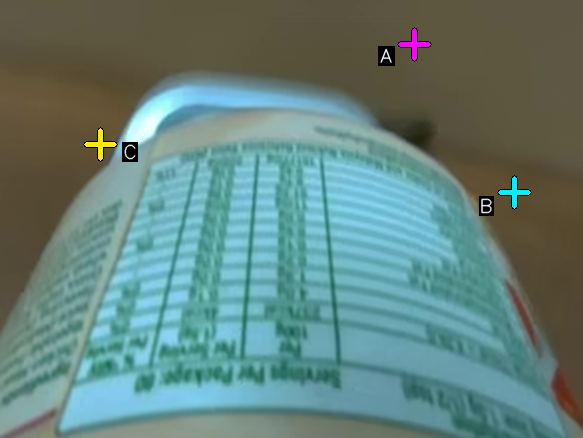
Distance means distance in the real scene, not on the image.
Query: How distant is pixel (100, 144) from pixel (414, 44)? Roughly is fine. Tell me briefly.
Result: Close to 142 mm.
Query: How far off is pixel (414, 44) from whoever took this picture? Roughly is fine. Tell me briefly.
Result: Depth: 267 mm.
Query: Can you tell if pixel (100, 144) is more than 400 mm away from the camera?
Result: no
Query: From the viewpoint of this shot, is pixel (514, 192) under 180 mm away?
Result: no
